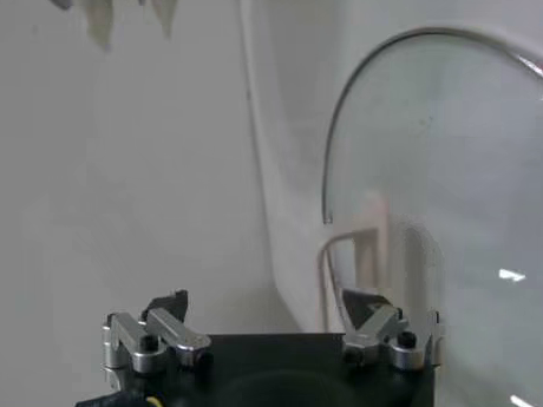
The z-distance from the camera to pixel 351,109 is 0.31 metres.
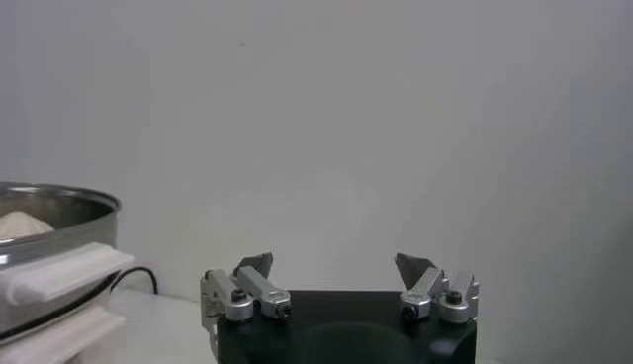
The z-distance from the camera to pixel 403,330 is 0.14 metres.
